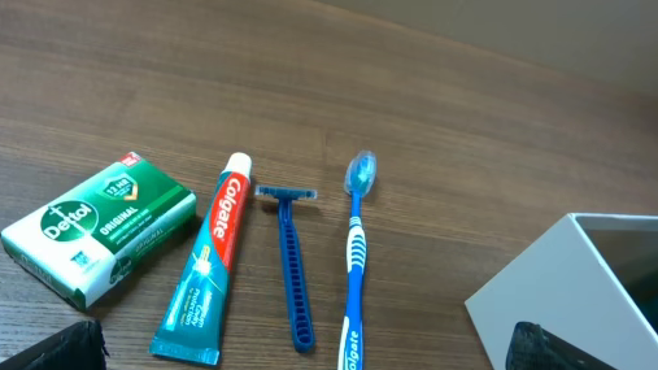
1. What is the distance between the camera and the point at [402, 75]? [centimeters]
50.5
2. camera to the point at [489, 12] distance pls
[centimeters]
60.9
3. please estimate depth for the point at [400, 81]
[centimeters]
49.2
